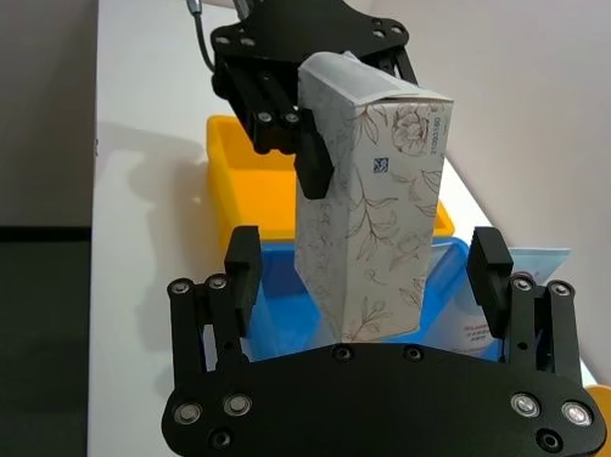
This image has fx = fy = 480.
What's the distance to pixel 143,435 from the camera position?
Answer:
0.350 meters.
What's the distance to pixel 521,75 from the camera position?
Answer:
0.630 meters.
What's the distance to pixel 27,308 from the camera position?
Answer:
1.150 meters.
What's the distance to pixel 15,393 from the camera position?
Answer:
1.010 meters.
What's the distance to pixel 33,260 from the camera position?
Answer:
1.242 meters.
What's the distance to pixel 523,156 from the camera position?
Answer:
0.627 meters.
